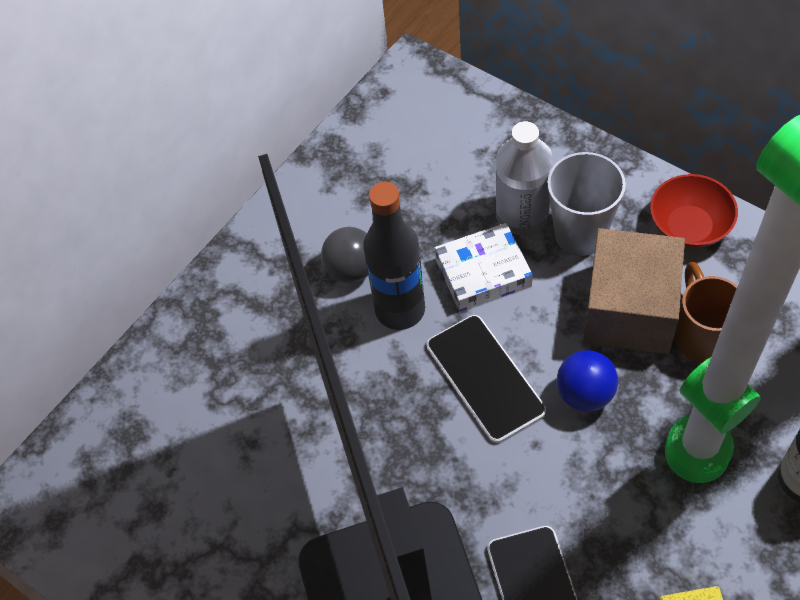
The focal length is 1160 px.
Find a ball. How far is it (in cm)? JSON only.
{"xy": [587, 380], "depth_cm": 123.1}
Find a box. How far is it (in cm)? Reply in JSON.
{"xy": [483, 267], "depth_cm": 135.3}
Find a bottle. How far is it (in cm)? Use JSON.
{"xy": [393, 261], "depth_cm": 122.7}
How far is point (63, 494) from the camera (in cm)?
127.6
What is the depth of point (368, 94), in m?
1.535
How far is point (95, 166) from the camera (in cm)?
124.8
